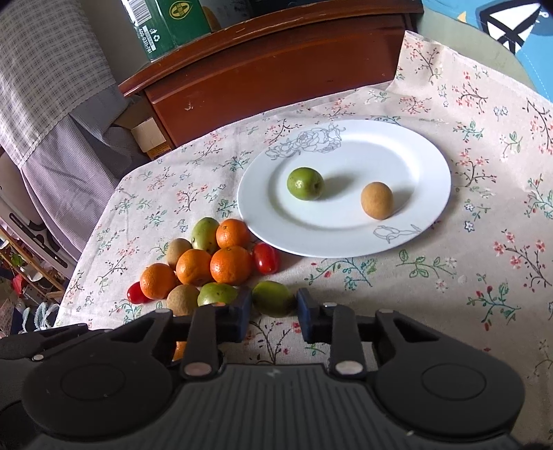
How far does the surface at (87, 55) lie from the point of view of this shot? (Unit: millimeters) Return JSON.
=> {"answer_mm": 393}
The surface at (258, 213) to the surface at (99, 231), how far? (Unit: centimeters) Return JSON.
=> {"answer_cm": 28}
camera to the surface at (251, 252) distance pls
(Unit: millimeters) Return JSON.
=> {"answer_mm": 208}
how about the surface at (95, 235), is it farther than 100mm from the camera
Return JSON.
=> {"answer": true}
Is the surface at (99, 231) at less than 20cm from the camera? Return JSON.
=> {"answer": false}
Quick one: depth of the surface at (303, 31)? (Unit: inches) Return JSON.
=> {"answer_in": 11}
